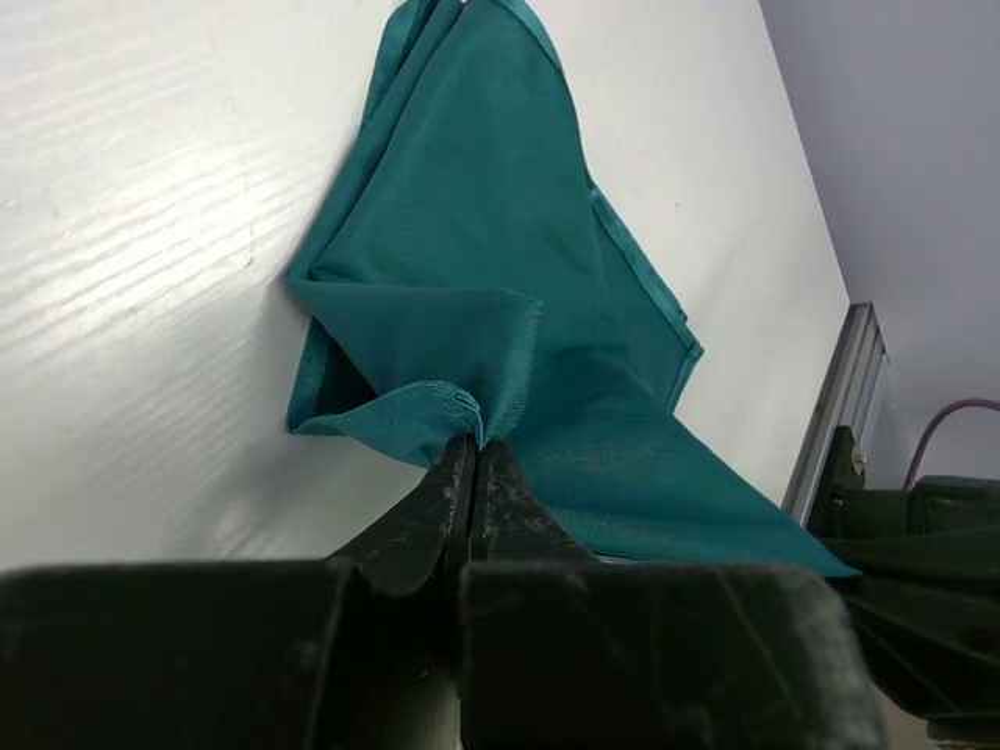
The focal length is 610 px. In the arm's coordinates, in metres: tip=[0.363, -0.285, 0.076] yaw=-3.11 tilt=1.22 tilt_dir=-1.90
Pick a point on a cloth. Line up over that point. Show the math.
Cloth: pixel (488, 303)
Where the gripper would land: (399, 457)
Error right in the image ≈ 0.001 m
Error up in the image ≈ 0.037 m
Image right, in the arm's axes = (cos(yaw), sin(yaw)) = (cos(-3.11), sin(-3.11)) = (-1.000, -0.032)
Image up, in the arm's axes = (-sin(yaw), cos(yaw)) = (0.032, -1.000)
Move = error right * image right + error up * image up = 0.001 * (-1.000, -0.032) + 0.037 * (0.032, -1.000) = (0.000, -0.037) m
Goal = tip + move = (0.363, -0.285) + (0.000, -0.037) = (0.363, -0.322) m
Distance to move = sqrt(0.000^2 + (-0.037)^2) = 0.037 m
Lined up to begin with (within 0.02 m)? 0.037 >= 0.02, so no
